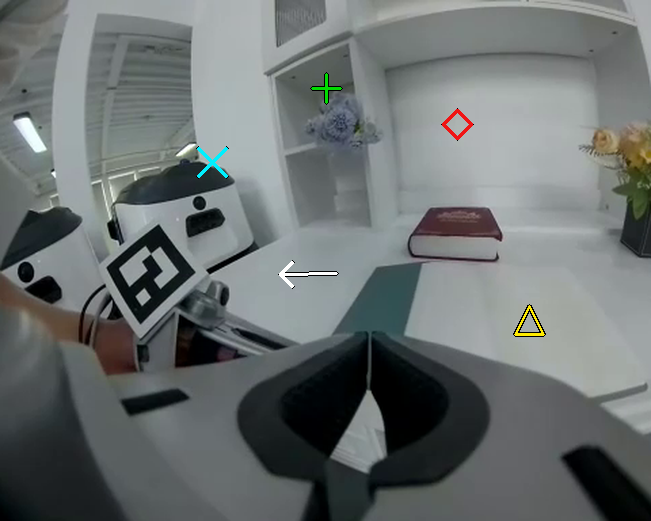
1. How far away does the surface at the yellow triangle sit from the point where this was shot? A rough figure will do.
approximately 0.14 m
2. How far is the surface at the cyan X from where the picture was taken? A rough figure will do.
approximately 1.21 m
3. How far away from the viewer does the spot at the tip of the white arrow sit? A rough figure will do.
approximately 0.40 m
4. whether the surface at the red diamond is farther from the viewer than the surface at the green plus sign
no
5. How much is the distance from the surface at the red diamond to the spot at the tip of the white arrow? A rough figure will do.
approximately 0.64 m
